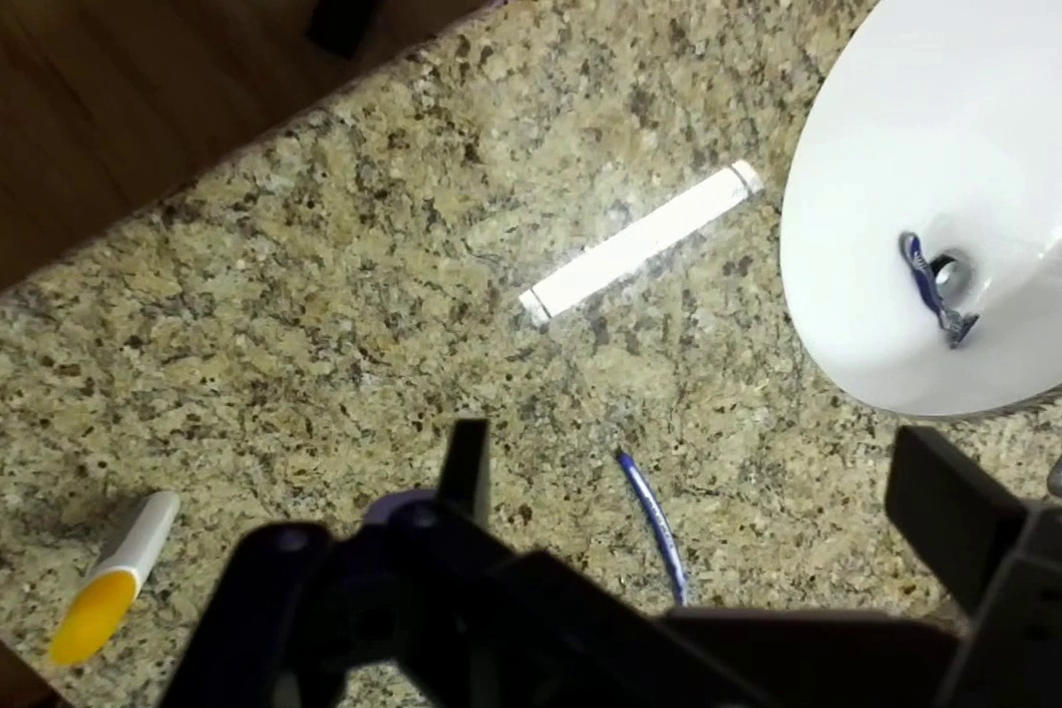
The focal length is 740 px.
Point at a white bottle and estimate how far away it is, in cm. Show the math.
Location: (141, 536)
Opposite edges: (94, 566), (139, 593)
Span in pixels = √((139 − 94)² + (593 − 566)²) = 52 px
Physical span ≈ 2.5 cm
Distance from the camera = focal length × physical span / span in pixels = 740 × 2.5 / 52 = 35.6 cm
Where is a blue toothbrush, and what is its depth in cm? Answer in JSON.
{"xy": [659, 526], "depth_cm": 51.5}
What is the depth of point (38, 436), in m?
0.409
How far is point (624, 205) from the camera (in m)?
0.447
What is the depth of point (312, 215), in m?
0.409
